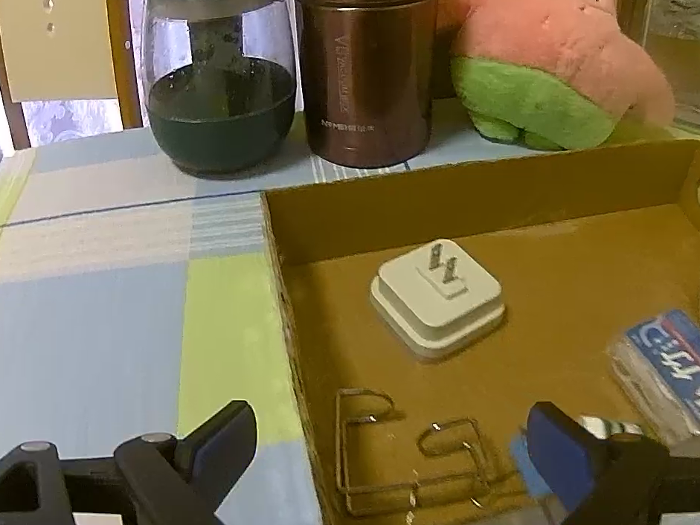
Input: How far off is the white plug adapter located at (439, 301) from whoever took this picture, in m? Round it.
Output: 0.30 meters
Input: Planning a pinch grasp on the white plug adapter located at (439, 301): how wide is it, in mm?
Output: 64 millimeters
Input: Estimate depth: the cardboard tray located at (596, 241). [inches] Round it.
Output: 15 inches
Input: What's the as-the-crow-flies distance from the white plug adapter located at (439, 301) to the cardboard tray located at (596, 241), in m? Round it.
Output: 0.15 meters
